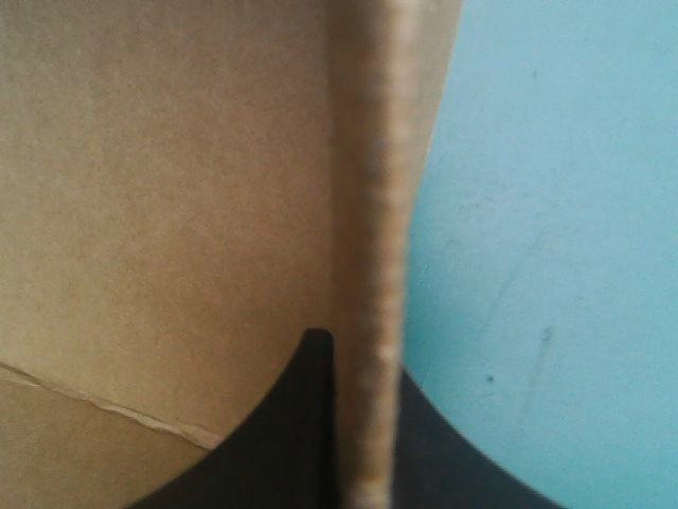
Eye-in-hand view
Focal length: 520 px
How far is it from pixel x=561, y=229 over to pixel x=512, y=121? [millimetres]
66 millimeters
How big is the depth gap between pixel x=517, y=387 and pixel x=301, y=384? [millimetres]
It's 186 millimeters farther away.
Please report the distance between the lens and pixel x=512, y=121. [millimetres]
Pixel x=512, y=121 sits about 295 millimeters away.
